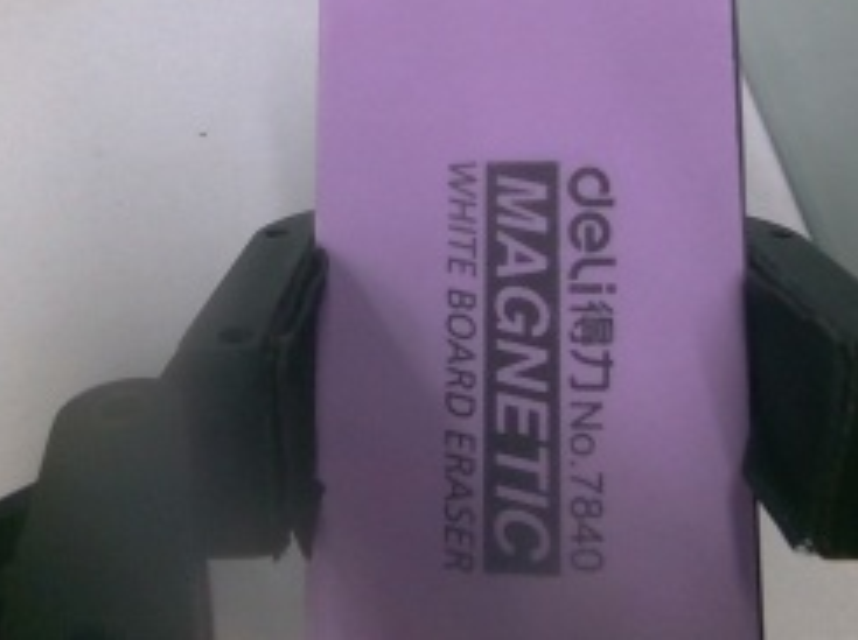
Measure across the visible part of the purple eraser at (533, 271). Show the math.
Physical size ~ 4.1 cm
Opposite edges: (330, 271), (740, 271)
Size in pixels = 740 - 330 = 410 px
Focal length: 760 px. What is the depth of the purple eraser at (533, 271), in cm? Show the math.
Depth = focal length * physical size / size in pixels = 760 * 4.1 / 410 = 7.6 cm
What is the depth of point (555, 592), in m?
0.071
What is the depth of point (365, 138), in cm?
8.1
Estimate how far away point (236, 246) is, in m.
0.155
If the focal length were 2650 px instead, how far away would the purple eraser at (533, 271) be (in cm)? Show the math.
Depth = focal length * physical size / size in pixels = 2650 * 4.1 / 410 = 26.5 cm
